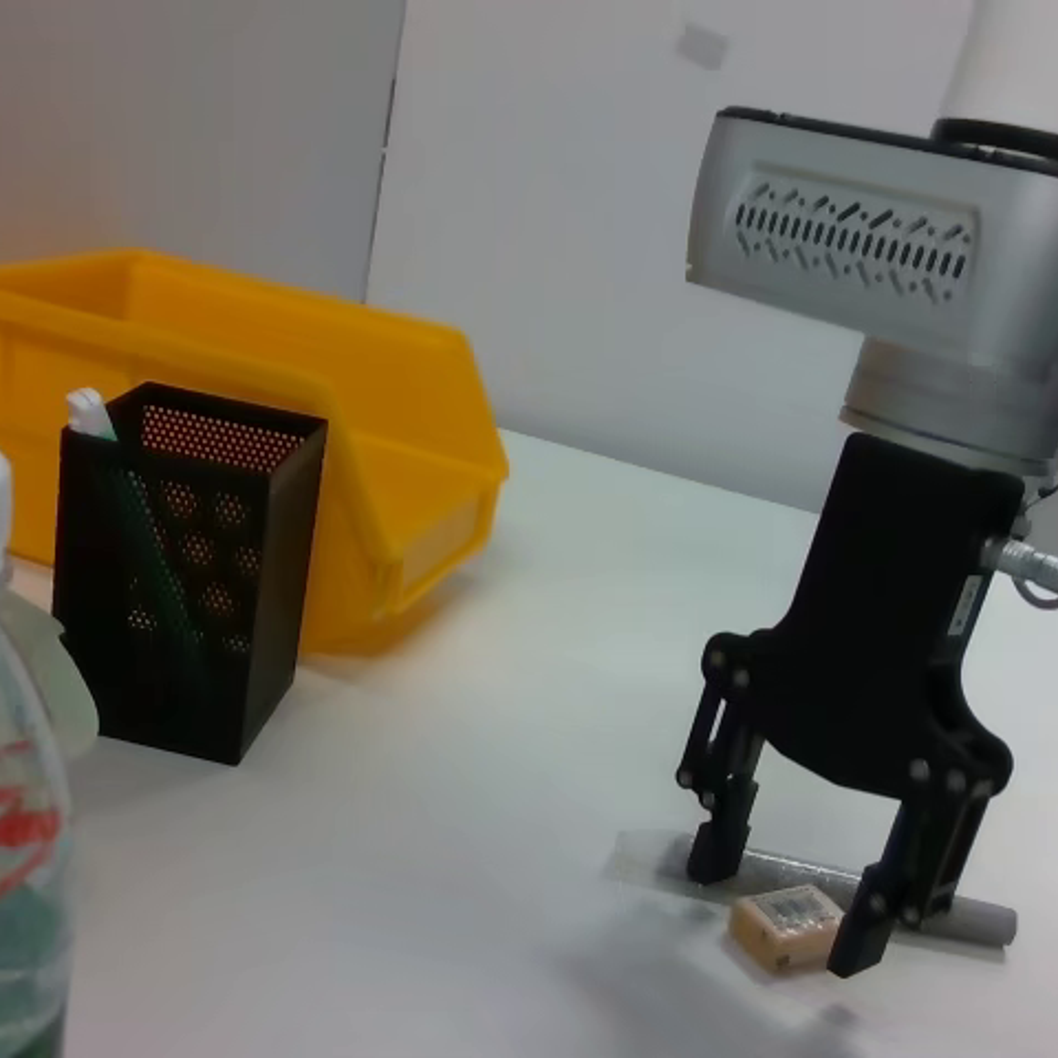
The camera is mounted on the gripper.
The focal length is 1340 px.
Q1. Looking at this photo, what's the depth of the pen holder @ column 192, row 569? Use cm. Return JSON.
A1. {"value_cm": 44.5}

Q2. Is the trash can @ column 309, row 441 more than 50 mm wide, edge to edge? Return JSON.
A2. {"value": true}

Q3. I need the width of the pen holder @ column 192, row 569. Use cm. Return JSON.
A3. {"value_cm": 9.2}

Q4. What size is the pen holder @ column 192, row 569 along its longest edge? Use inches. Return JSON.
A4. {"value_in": 5.1}

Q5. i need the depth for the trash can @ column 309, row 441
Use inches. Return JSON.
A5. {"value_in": 18.4}

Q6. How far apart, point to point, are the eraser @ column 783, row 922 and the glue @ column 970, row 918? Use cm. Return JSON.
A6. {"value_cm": 7.3}

